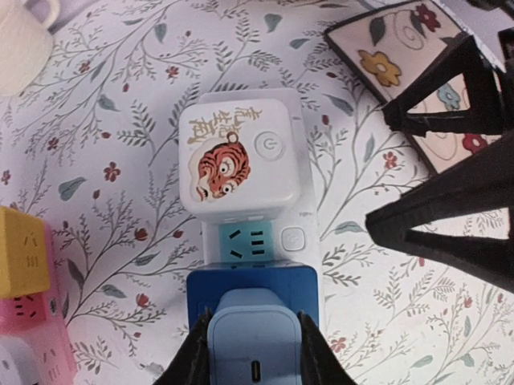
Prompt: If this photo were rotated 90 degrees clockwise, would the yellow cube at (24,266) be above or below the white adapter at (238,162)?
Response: above

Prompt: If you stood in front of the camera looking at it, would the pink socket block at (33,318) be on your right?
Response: yes

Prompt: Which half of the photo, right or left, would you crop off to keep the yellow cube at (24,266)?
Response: right

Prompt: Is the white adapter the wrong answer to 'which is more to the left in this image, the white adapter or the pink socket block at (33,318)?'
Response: yes

